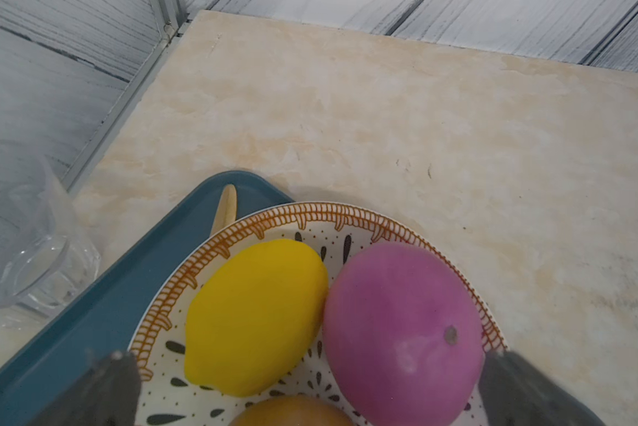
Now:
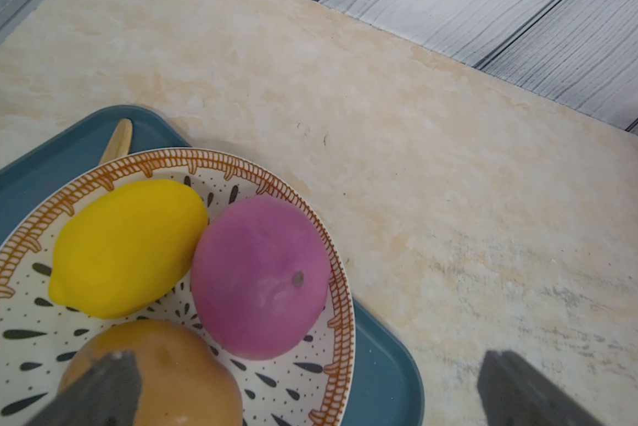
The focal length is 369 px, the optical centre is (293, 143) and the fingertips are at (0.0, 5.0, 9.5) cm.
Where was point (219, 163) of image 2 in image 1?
[328, 214]
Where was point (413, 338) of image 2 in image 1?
[594, 396]
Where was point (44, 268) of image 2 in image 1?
[177, 346]
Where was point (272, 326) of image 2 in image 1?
[429, 395]
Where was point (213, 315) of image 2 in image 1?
[357, 386]
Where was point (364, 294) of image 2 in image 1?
[517, 344]
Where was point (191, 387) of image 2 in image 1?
out of view
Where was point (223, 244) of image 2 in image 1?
[356, 302]
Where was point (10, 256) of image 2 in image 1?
[145, 336]
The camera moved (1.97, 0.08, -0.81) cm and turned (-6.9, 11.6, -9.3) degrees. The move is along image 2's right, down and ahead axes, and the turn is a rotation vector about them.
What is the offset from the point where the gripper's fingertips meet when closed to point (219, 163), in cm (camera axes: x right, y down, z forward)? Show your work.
In image 1: (328, 214)
Lens distortion: small
Without the rotation = (328, 214) rotated by (6.9, -11.6, 9.3) degrees = (245, 168)
Shift in x = 245 - 219 = 26 px
Pixels from centre = 245 - 293 = -48 px
Depth = (focal length · move right - pixels from centre · move ahead) / shift = (369 · 1.97 - (-48) · (-0.81)) / 26 = (726.93 - 38.88) / 26 = 688.05 / 26 = 26.5 cm
Right of the camera = (x - centre x) · depth / focal length = (219 - 293) · 26.5 / 369 = -5.3 cm
Down from the camera = (y - centre y) · depth / focal length = (163 - 143) · 26.5 / 369 = 1.4 cm
From the fingertips = (right, down, depth) - fingertips = (-5.3, 1.4, 26.5) - (0.0, 5.0, 9.5) = (-5.3, -3.6, 17.0) cm
Would closing now pinch that exact spot? no
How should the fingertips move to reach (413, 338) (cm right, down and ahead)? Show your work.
In image 1: (594, 396)
Lens distortion: small, but non-square pixels can throw off triangulation
Estimated depth ≈ 27.4 cm
Right of the camera ≈ 8.9 cm
Down from the camera ≈ 13.5 cm
From the fingertips = (right, down, depth) - fingertips = (8.9, 13.5, 27.4) - (0.0, 5.0, 9.5) = (8.9, 8.5, 17.9) cm
Would closing now pinch that exact spot? no
